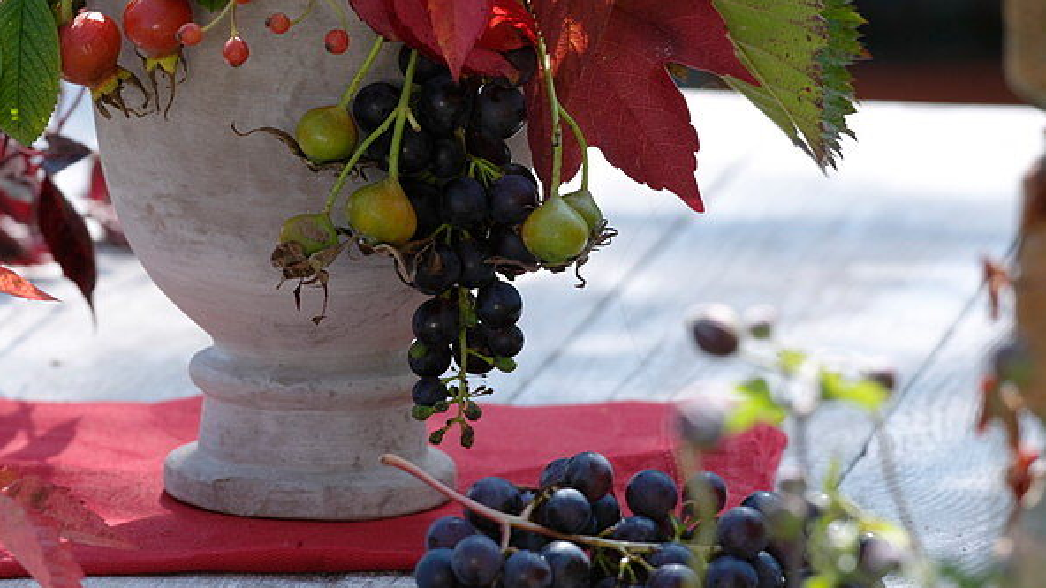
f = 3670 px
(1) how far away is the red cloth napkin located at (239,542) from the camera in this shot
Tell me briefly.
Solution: The red cloth napkin located at (239,542) sits about 1056mm away.
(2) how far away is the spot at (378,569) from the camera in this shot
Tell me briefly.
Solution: The spot at (378,569) sits about 1047mm away.
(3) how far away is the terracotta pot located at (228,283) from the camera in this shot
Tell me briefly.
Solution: The terracotta pot located at (228,283) sits about 1050mm away.
